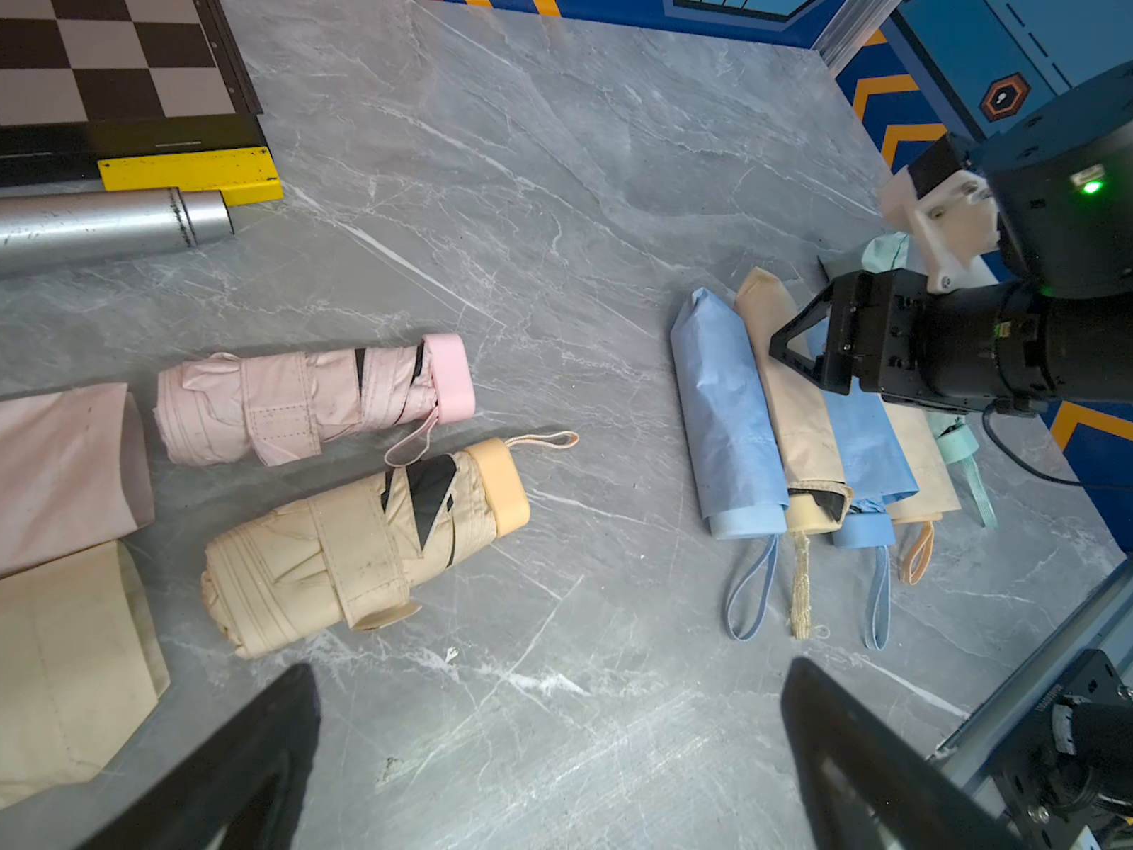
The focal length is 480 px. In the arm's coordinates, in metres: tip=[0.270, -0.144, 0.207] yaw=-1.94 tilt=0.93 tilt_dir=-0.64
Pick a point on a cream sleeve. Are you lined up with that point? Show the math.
Cream sleeve: pixel (15, 678)
Where the gripper would land if lowered straight down: (433, 657)
Offset right in the picture: about -0.166 m
Offset up in the picture: about -0.004 m
Picture right, in the arm's axes = (cos(yaw), sin(yaw)) = (cos(-1.94), sin(-1.94)) = (-0.361, -0.933)
Picture up, in the arm's axes = (-sin(yaw), cos(yaw)) = (0.933, -0.361)
Move = offset right * picture right + offset up * picture up = -0.166 * (-0.361, -0.933) + (-0.004) * (0.933, -0.361) = (0.056, 0.156) m
Goal = tip + move = (0.270, -0.144) + (0.056, 0.156) = (0.326, 0.012) m
Length of the move = sqrt(0.056^2 + 0.156^2) = 0.166 m
Lined up (within 0.02 m)? 0.166 >= 0.02, so no
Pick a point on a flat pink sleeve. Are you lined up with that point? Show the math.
Flat pink sleeve: pixel (8, 472)
Where the gripper would land if lowered straight down: (433, 657)
Offset right in the picture: about -0.195 m
Offset up in the picture: about 0.072 m
Picture right, in the arm's axes = (cos(yaw), sin(yaw)) = (cos(-1.94), sin(-1.94)) = (-0.361, -0.933)
Picture up, in the arm's axes = (-sin(yaw), cos(yaw)) = (0.933, -0.361)
Move = offset right * picture right + offset up * picture up = -0.195 * (-0.361, -0.933) + 0.072 * (0.933, -0.361) = (0.138, 0.156) m
Goal = tip + move = (0.270, -0.144) + (0.138, 0.156) = (0.408, 0.012) m
Length of the move = sqrt(0.138^2 + 0.156^2) = 0.208 m
Lined up (within 0.02 m)? 0.208 >= 0.02, so no
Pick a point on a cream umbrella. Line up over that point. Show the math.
Cream umbrella: pixel (344, 550)
Where the gripper would land if lowered straight down: (433, 657)
Offset right in the picture: about -0.052 m
Offset up in the picture: about 0.045 m
Picture right, in the arm's axes = (cos(yaw), sin(yaw)) = (cos(-1.94), sin(-1.94)) = (-0.361, -0.933)
Picture up, in the arm's axes = (-sin(yaw), cos(yaw)) = (0.933, -0.361)
Move = offset right * picture right + offset up * picture up = -0.052 * (-0.361, -0.933) + 0.045 * (0.933, -0.361) = (0.061, 0.032) m
Goal = tip + move = (0.270, -0.144) + (0.061, 0.032) = (0.331, -0.112) m
Length of the move = sqrt(0.061^2 + 0.032^2) = 0.069 m
Lined up already (within 0.02 m)? 0.069 >= 0.02, so no
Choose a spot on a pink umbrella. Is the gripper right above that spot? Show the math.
Pink umbrella: pixel (302, 405)
Where the gripper would land if lowered straight down: (433, 657)
Offset right in the picture: about -0.084 m
Offset up in the picture: about 0.113 m
Picture right, in the arm's axes = (cos(yaw), sin(yaw)) = (cos(-1.94), sin(-1.94)) = (-0.361, -0.933)
Picture up, in the arm's axes = (-sin(yaw), cos(yaw)) = (0.933, -0.361)
Move = offset right * picture right + offset up * picture up = -0.084 * (-0.361, -0.933) + 0.113 * (0.933, -0.361) = (0.136, 0.038) m
Goal = tip + move = (0.270, -0.144) + (0.136, 0.038) = (0.406, -0.106) m
Length of the move = sqrt(0.136^2 + 0.038^2) = 0.141 m
Lined up (within 0.02 m)? 0.141 >= 0.02, so no
